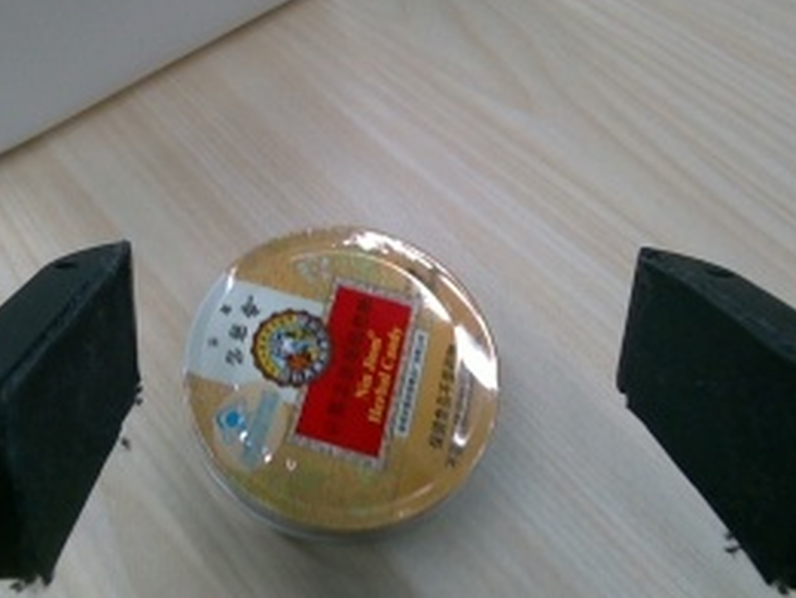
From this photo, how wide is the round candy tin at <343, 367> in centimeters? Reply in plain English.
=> Best guess: 6.7 cm.
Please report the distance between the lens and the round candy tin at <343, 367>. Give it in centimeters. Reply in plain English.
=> It's about 14.5 cm away.
